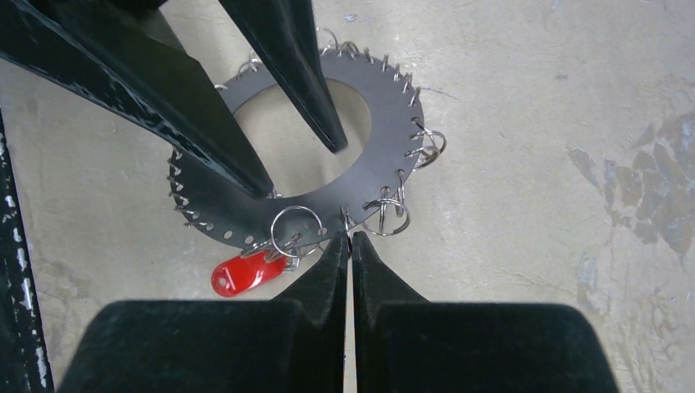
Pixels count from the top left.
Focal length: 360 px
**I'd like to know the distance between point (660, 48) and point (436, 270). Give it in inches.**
roughly 9.4 inches

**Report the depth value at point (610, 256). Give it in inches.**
roughly 9.9 inches

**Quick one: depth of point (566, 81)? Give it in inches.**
roughly 10.0 inches

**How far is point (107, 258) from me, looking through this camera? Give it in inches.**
roughly 8.6 inches

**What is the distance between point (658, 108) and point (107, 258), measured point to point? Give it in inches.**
roughly 15.6 inches

